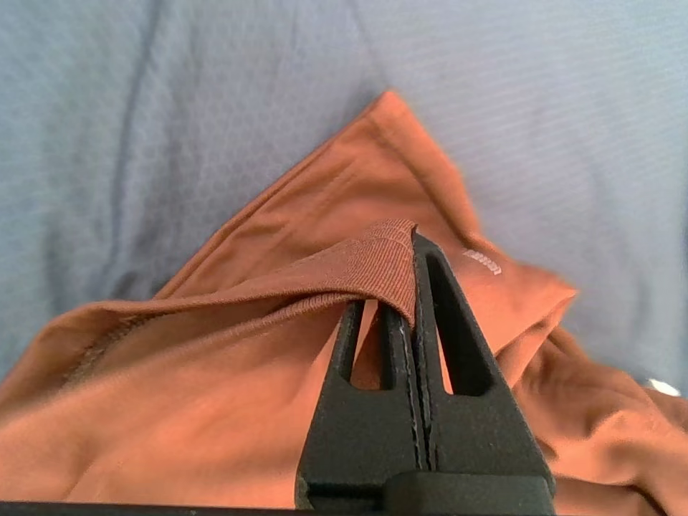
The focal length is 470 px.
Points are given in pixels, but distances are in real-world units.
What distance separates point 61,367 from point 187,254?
72 mm

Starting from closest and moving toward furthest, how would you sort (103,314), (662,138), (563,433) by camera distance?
(103,314) → (563,433) → (662,138)

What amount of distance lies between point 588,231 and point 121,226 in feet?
1.090

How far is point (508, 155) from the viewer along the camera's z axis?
32.3 cm

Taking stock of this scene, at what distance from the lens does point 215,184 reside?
23.4cm

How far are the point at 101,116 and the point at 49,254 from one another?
0.065 meters

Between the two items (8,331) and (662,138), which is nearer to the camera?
(8,331)

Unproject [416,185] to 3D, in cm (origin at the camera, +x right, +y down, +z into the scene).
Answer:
(4.3, -4.3, 27.2)

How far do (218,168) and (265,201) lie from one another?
28mm

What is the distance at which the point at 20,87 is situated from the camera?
0.196 m

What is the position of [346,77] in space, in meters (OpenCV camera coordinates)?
(0.002, -0.101, 0.262)

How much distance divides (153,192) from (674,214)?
1.395ft

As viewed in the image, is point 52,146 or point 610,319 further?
point 610,319

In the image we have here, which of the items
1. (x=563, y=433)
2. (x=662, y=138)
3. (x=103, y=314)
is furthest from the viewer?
(x=662, y=138)

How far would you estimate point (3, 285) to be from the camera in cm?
20.1

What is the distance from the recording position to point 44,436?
18.8 centimetres

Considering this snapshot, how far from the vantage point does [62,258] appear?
209 millimetres

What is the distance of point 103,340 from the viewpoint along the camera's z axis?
0.204 m

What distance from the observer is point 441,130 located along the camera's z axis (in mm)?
295

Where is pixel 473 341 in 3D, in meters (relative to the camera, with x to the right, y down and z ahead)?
(0.026, 0.017, 0.094)

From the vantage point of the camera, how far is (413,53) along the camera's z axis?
0.924ft

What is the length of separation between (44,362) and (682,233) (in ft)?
1.606

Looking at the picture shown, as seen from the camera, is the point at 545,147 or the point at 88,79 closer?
the point at 88,79
